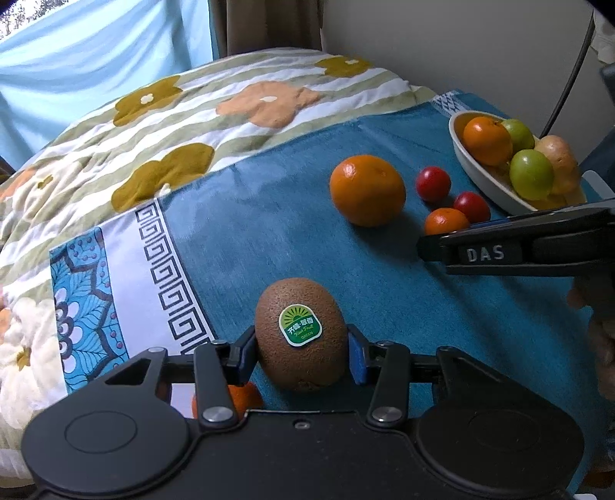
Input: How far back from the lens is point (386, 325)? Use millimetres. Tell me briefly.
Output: Looks like 178 mm.
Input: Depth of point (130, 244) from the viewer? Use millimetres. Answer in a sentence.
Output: It's roughly 215 mm from the lens.
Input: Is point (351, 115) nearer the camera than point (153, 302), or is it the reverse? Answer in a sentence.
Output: Point (153, 302) is closer to the camera.
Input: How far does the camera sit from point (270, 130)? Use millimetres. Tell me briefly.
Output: 631 mm, roughly.
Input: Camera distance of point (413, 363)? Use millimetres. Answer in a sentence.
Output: I'd estimate 95 mm.
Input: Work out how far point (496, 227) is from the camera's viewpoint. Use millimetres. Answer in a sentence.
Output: It's about 115 mm away.
